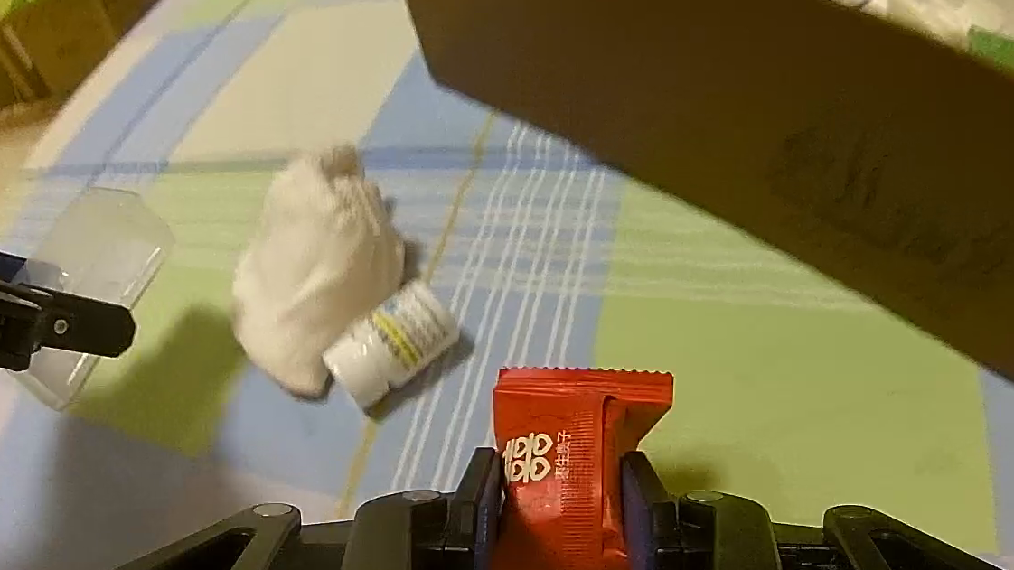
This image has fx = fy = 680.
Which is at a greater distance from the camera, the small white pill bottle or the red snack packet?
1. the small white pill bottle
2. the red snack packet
1. the small white pill bottle
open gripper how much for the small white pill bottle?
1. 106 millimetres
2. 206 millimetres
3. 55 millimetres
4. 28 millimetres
4. 28 millimetres
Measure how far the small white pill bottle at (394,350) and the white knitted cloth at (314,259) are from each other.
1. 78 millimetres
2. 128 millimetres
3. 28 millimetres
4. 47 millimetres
4. 47 millimetres
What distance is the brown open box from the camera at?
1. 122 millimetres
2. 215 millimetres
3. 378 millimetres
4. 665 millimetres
2. 215 millimetres
